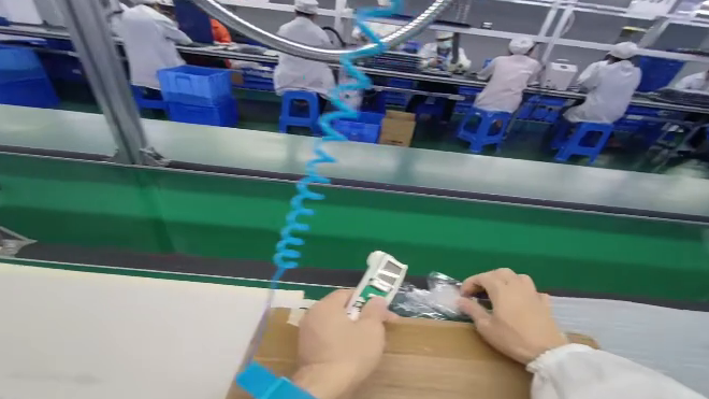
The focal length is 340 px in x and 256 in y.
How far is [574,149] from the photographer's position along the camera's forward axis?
11.614ft

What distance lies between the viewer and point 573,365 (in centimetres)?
22.9

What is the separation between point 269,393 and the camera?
0.630 ft

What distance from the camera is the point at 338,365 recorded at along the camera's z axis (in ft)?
0.678

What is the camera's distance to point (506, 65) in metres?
3.204

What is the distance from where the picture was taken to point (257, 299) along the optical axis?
0.358 m

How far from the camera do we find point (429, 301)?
14.68 inches

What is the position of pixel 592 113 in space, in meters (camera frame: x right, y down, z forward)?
(2.319, -1.085, 3.397)

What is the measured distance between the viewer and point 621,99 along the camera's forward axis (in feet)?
10.162

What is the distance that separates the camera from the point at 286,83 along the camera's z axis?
3432mm
